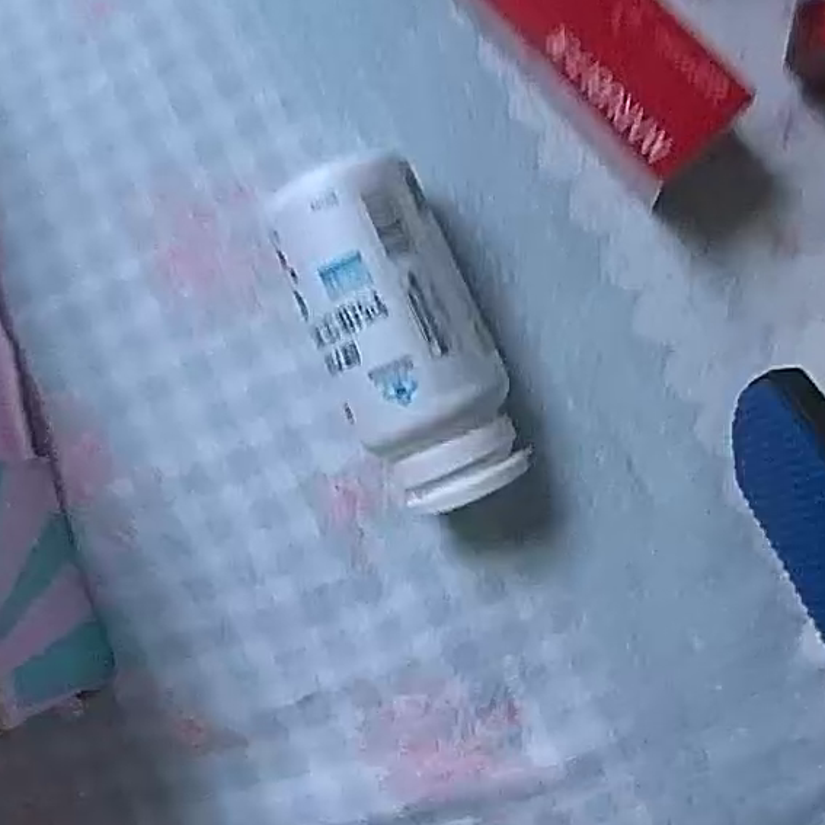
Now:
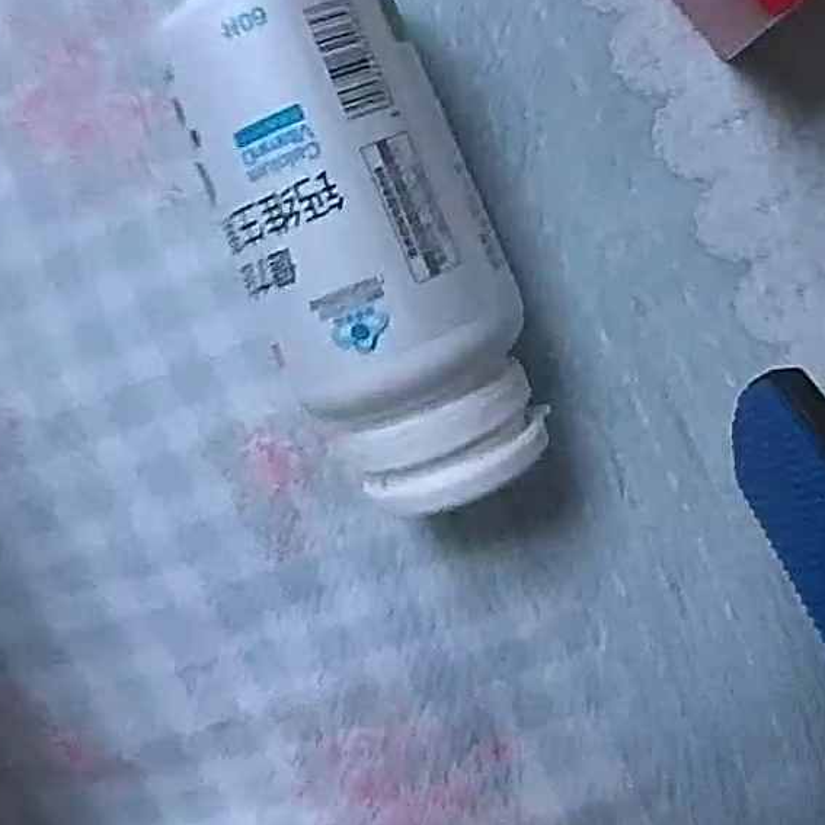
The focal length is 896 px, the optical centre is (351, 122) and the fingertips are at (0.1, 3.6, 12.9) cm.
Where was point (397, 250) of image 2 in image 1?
[422, 339]
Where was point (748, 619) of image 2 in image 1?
[693, 608]
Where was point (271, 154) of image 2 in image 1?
[343, 285]
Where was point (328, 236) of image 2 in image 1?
[378, 332]
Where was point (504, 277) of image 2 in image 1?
[494, 359]
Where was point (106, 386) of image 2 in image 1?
[227, 448]
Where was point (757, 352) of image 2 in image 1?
[681, 410]
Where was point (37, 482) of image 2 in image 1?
[175, 520]
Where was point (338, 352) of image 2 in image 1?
[386, 404]
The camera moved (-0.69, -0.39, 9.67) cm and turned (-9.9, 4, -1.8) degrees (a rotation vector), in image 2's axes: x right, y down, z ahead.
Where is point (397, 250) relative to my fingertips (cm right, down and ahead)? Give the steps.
Match in image 1: (422, 339)
Lens distortion: too large to triangulate
Estimated depth ≈ 15.2 cm
Right of the camera = (x − centre x) × depth ÷ focal length = (397 − 351) × 15.2 ÷ 896 = 0.8 cm
Down from the camera = (y − centre y) × depth ÷ focal length = (250 − 122) × 15.2 ÷ 896 = 2.2 cm
From the fingertips = (right, down, depth) − fingertips = (0.8, 2.2, 15.2) − (0.1, 3.6, 12.9) = (0.7, -1.4, 2.3) cm
Between the fingers? no
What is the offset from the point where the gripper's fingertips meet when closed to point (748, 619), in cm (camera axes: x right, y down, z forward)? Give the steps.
Match in image 1: (693, 608)
Lens distortion: noticeable, but triangulation still works here
Without the rotation = (693, 608) rotated by (9.9, -4, 1.8) degrees = (590, 423)
Parallax in y = 423 − 619 = -196 px
Pixels from centre = 423 − 122 = 301 px
Depth = (focal length × move down − pixels from centre × move ahead) ÷ parallax = (896 × (-0.39) − 301 × 9.67) ÷ (-196) = (-349.44 − 2910.67) ÷ (-196) = -3260.11 ÷ (-196) = 16.6 cm
Right of the camera ≈ 9.0 cm
Down from the camera ≈ 11.3 cm
From the fingertips = (right, down, depth) − fingertips = (9.0, 11.3, 16.6) − (0.1, 3.6, 12.9) = (8.9, 7.7, 3.7) cm
Between the fingers? no
